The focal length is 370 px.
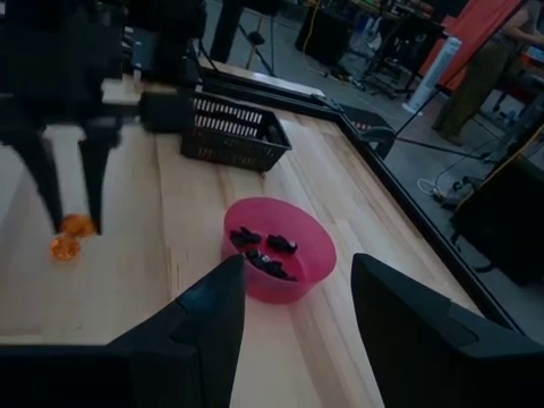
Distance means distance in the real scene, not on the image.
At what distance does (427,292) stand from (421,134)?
3.99 m

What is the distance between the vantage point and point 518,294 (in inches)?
83.43

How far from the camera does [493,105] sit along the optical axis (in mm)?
3965

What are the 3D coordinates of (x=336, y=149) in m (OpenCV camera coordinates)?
(0.120, -0.104, 0.703)

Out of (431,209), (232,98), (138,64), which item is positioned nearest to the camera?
(138,64)

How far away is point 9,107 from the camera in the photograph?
0.749 feet

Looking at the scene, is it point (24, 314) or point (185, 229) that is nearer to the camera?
point (24, 314)

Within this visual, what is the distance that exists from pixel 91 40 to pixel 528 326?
7.620 ft

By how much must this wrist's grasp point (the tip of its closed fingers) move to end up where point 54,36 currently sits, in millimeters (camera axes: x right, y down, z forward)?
(-135, -117, 102)

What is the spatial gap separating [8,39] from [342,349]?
0.35m

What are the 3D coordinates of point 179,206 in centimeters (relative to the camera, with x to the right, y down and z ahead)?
(-10.5, 0.3, 41.6)

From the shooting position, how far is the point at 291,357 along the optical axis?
32.0 centimetres

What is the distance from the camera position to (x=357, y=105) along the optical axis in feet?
11.69

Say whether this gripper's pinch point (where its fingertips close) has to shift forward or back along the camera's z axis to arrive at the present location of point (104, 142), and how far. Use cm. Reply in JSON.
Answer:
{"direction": "forward", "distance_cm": 14.7}

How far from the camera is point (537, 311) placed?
6.749 ft

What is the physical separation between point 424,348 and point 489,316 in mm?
480

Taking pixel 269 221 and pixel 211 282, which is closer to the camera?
pixel 211 282

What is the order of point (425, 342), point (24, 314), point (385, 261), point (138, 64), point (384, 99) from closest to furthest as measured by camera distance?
point (425, 342), point (24, 314), point (385, 261), point (138, 64), point (384, 99)

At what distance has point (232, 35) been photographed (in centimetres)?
256.2

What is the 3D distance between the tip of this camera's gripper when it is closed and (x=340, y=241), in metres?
0.38

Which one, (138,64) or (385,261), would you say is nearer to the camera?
(385,261)

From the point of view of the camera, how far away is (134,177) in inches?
16.79

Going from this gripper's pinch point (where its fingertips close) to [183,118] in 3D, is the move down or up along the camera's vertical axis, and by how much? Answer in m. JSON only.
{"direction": "up", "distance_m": 0.084}

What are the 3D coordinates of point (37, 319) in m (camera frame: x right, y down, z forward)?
(-0.172, 0.084, 0.264)

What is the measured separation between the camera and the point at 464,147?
3.78 meters

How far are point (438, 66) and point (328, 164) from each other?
3967mm

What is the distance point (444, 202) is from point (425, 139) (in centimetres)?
116.1
